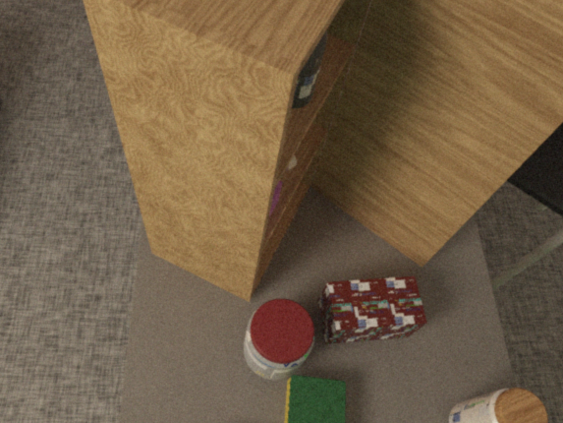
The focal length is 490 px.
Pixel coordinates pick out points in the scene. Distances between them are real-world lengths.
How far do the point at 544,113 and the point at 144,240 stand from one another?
0.56 meters

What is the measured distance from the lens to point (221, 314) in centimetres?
72.3

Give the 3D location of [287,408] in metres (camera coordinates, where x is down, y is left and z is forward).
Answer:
(0.261, -0.007, 0.649)

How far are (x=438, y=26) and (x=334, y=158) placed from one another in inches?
11.12

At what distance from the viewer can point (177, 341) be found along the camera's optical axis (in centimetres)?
69.6

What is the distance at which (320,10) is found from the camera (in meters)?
0.36

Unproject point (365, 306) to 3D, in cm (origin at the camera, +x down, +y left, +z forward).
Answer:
(12.9, -11.4, 67.5)

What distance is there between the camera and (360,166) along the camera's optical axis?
0.72 m

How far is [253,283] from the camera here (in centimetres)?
67.1

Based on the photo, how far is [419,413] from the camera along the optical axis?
0.69 metres

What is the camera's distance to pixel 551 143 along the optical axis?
129.9 cm

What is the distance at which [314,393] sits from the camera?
64.9cm

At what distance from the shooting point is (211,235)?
60.1cm

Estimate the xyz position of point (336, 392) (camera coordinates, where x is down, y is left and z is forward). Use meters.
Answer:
(0.240, -0.072, 0.653)
